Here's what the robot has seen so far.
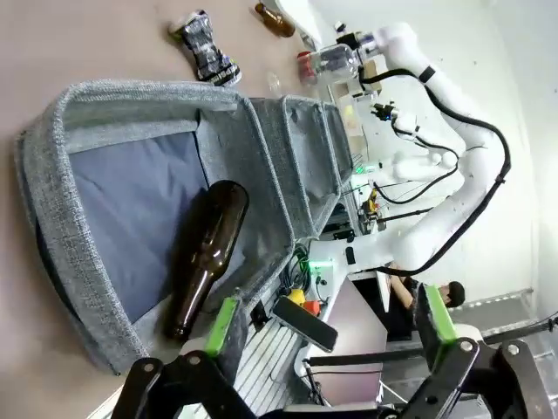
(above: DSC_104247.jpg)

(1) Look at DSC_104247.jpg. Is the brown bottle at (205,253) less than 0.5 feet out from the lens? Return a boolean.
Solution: False
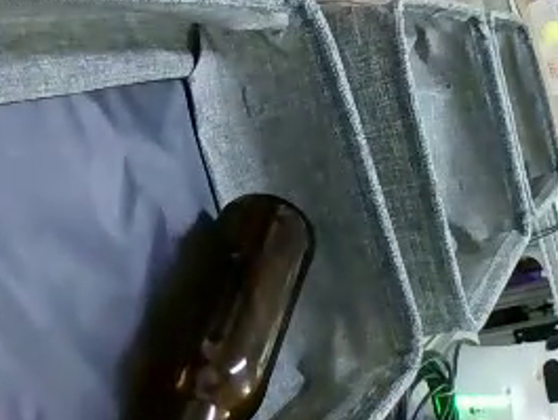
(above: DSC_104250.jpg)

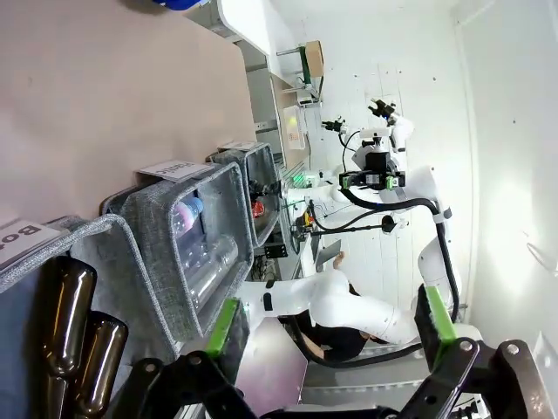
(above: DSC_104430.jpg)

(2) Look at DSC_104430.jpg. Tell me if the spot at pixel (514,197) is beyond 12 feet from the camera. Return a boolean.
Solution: False
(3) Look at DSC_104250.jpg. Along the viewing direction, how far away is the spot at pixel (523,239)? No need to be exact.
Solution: ~2 feet.
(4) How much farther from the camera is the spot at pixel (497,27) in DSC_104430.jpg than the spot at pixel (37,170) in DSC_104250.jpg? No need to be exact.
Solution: 6 feet.
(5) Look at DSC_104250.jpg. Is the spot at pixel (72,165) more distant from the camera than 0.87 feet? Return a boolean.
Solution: True
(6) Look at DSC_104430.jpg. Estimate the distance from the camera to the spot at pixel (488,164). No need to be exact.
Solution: ~10 feet.
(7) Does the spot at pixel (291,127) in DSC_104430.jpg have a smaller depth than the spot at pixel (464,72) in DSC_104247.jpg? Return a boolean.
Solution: True
